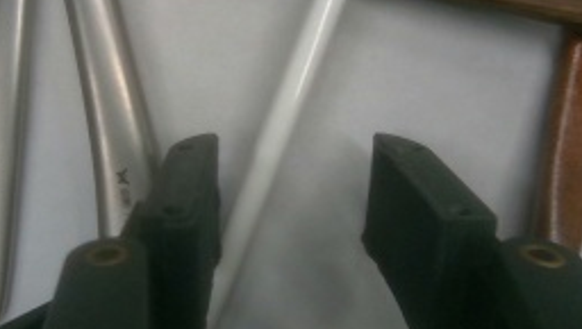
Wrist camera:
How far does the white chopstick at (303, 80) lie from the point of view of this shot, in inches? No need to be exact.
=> around 5in
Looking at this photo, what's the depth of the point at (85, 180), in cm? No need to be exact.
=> around 11cm
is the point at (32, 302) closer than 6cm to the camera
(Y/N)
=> N
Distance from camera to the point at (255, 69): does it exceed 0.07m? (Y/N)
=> Y
